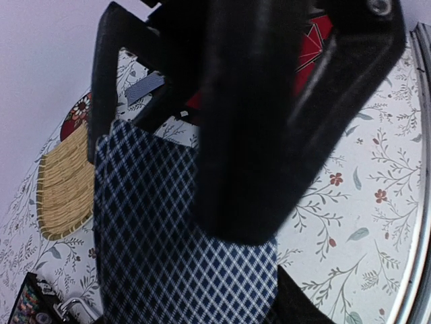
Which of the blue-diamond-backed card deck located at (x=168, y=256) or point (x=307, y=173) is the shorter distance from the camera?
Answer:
Point (x=307, y=173).
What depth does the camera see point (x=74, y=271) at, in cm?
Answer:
27.6 cm.
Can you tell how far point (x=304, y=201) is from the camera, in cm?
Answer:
25.1 cm.
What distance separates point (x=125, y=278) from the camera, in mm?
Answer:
53 mm.
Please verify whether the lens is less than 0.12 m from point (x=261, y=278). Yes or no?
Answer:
Yes.
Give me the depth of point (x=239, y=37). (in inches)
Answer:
1.1 in.
